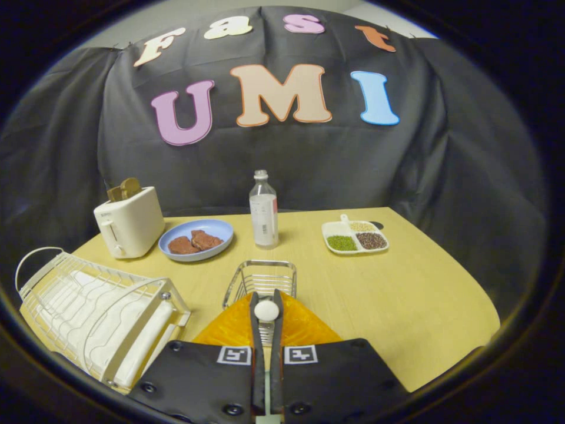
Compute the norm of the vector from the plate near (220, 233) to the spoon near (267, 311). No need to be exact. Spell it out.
Forty-four centimetres
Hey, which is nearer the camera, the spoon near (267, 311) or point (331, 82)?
The spoon near (267, 311)
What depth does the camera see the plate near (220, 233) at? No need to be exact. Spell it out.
Fifty-one centimetres
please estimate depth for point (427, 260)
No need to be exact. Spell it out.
Thirty-four centimetres
